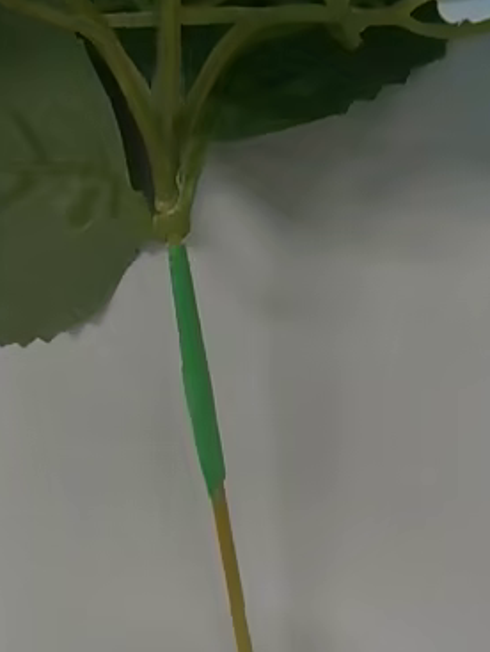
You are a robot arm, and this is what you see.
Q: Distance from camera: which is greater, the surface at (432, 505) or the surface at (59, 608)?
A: the surface at (59, 608)
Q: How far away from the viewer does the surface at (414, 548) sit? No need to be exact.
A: approx. 14 centimeters
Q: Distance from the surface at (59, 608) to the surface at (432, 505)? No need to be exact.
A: approx. 10 centimeters
